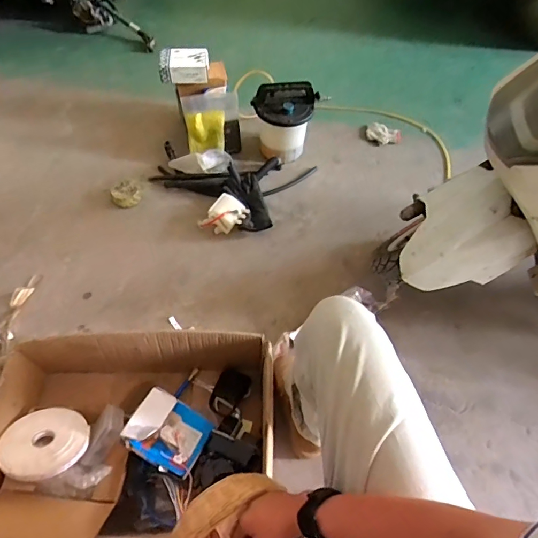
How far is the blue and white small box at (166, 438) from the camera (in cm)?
87.9
